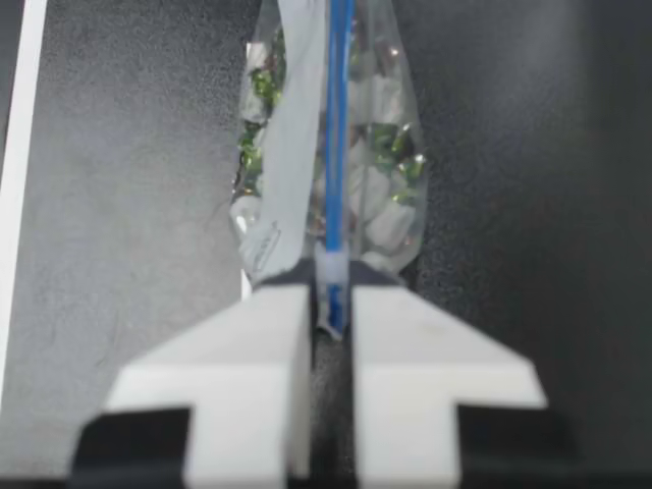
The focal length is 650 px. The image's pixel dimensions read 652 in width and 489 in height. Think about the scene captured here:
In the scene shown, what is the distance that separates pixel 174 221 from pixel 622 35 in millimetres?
245

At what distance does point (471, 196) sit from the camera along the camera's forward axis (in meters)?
0.31

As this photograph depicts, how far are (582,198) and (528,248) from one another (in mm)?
38

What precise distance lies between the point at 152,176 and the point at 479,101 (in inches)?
6.35

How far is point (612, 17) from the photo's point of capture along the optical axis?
1.097 feet

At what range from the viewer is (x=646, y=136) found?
32.2 cm

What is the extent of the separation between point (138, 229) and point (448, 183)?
14.6cm

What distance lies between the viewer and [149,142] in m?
0.30

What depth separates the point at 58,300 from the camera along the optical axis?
0.28 meters

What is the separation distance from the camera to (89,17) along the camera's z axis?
0.31 meters

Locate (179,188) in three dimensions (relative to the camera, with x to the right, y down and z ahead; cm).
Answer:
(-6.6, -3.0, 29.8)

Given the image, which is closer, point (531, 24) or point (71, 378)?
point (71, 378)

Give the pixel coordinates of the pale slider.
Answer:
(333, 282)

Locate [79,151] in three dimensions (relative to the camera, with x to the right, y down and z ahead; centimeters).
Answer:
(-11.2, -4.7, 29.8)

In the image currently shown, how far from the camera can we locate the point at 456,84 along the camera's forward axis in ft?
1.05

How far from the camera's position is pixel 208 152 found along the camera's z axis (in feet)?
0.99
